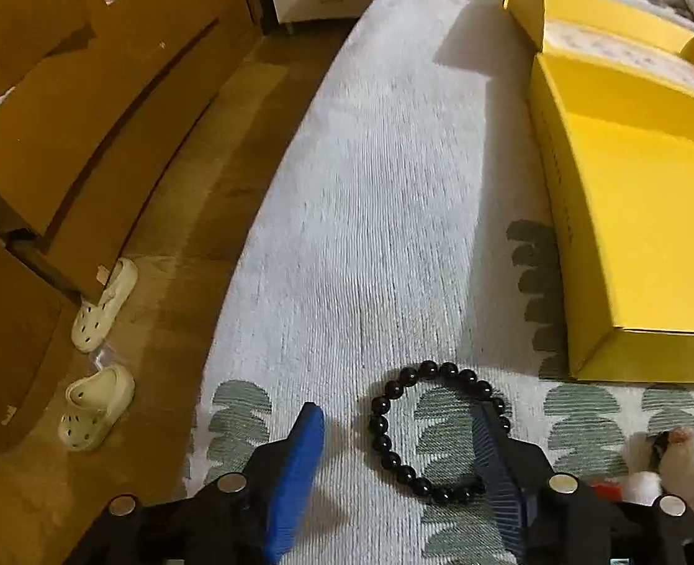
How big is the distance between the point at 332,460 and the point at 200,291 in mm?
699

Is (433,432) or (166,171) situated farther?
(166,171)

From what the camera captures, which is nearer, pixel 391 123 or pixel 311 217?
pixel 311 217

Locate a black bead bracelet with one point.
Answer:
(431, 431)

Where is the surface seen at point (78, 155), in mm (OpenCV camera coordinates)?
(-480, -232, 532)

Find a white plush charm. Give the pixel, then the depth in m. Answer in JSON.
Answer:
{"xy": [688, 473], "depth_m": 0.105}

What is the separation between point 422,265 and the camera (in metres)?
0.210

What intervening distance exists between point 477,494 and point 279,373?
121mm

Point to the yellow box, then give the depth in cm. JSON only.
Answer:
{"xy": [681, 234], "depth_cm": 19.0}

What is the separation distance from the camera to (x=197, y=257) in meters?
0.838

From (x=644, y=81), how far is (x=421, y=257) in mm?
272

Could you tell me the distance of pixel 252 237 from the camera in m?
0.276

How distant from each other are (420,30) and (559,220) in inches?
12.83

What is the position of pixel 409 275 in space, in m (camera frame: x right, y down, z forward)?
(0.034, -0.004, 0.209)

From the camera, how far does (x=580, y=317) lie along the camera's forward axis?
154 millimetres

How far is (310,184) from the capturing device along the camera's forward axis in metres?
0.274

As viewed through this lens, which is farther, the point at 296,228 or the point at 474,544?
the point at 296,228

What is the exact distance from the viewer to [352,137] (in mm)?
290

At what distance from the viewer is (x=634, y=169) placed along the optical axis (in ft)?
0.753

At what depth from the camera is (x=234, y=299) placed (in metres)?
0.250
